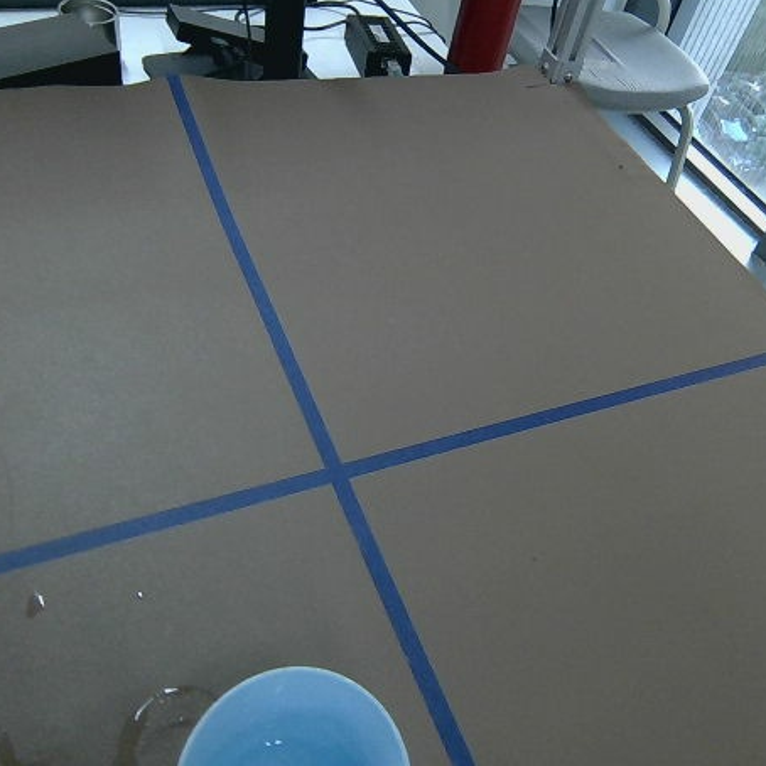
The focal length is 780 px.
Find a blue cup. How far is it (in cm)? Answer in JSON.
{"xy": [301, 716], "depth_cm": 29.7}
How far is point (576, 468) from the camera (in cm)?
47.7
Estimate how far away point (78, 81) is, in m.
0.71
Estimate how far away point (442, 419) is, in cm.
47.8
